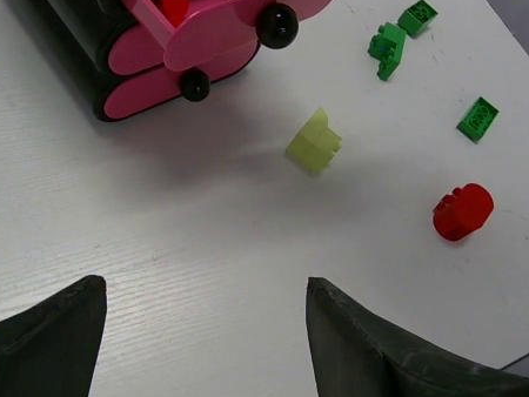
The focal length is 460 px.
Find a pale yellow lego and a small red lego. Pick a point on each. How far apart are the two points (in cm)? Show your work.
Pale yellow lego: pixel (316, 142), depth ~ 45.6 cm
Small red lego: pixel (462, 212), depth ~ 47.1 cm
Offset across the image ~ 16.8 cm
Depth offset = 47.1 - 45.6 = 1.5 cm
Total distance = sqrt(offset across the image**2 + depth offset**2) = sqrt(16.8**2 + 1.5**2) = 16.9 cm
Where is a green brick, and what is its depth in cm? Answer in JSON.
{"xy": [479, 119], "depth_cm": 57.3}
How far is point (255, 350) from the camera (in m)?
0.39
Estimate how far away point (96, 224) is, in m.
0.39
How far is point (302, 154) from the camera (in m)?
0.47
